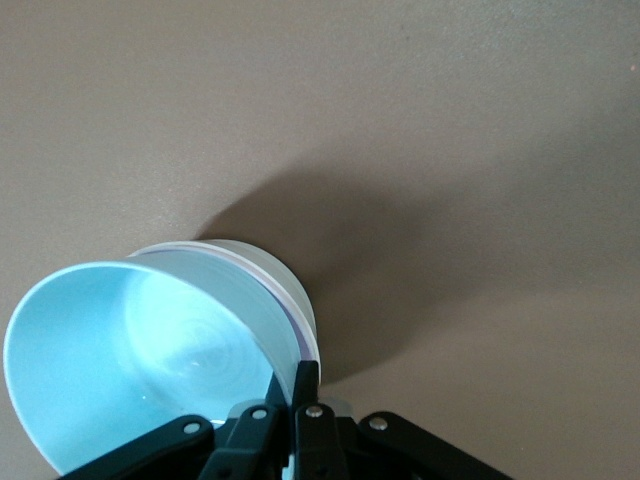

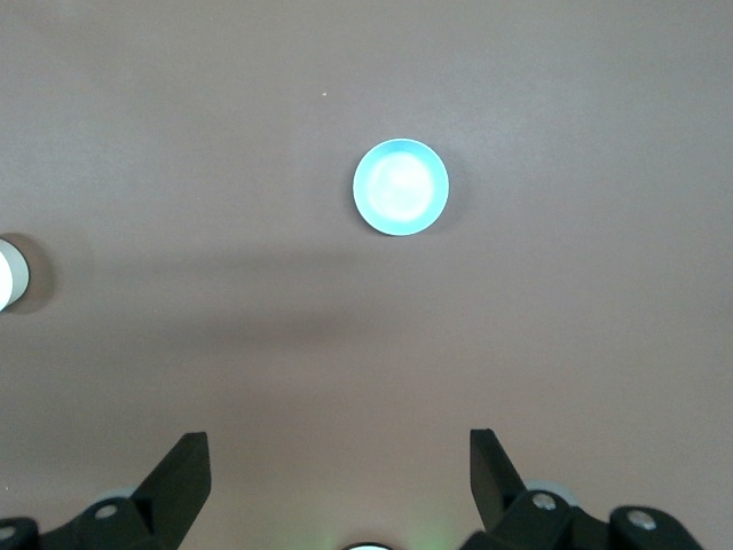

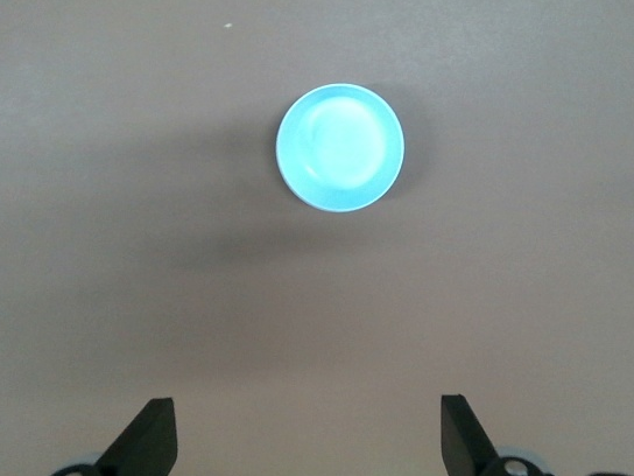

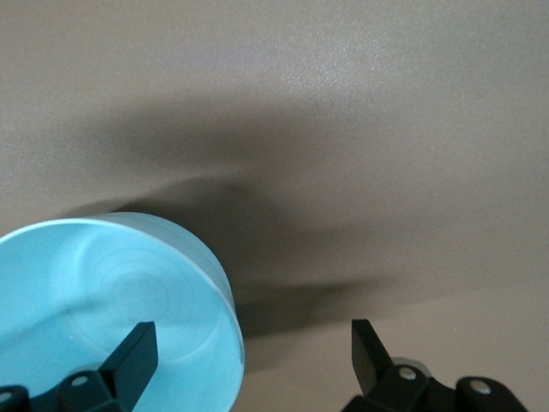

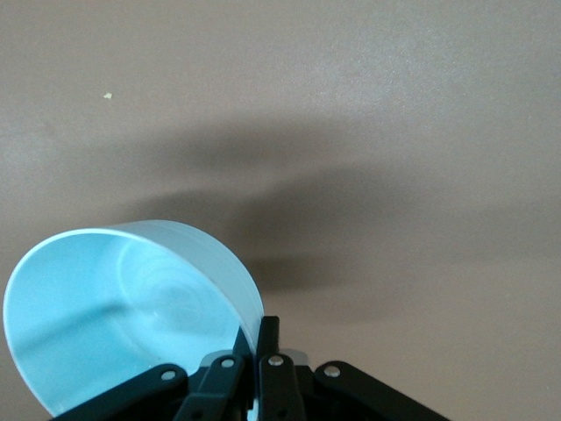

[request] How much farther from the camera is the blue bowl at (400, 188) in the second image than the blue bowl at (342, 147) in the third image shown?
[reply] 13.2 cm.
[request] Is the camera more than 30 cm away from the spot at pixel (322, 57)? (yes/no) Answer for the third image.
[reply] Yes.
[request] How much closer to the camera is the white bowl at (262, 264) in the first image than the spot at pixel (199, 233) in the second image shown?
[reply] 44.4 cm.
